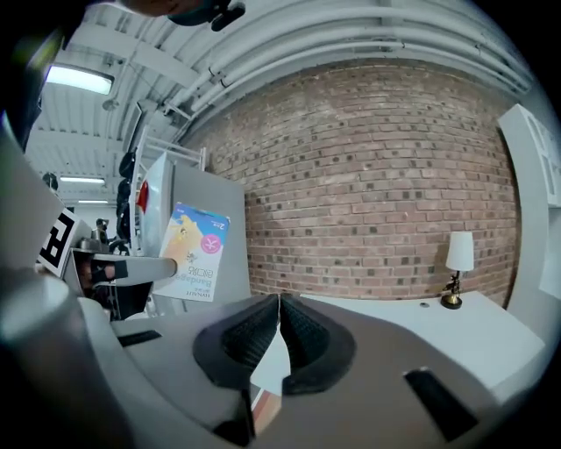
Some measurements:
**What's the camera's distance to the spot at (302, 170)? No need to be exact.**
The distance from the camera to the spot at (302, 170) is 78cm.

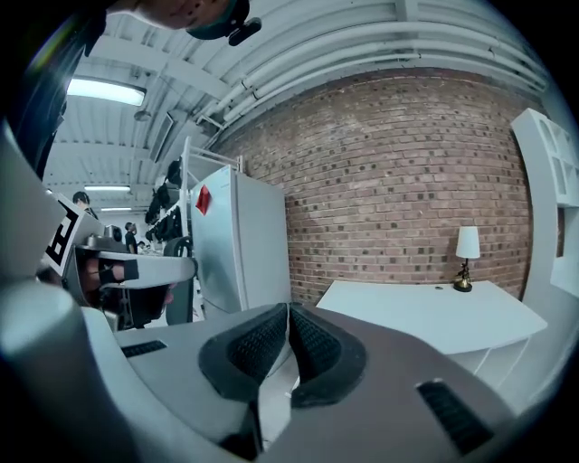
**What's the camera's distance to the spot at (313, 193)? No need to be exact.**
The distance from the camera to the spot at (313, 193) is 104cm.

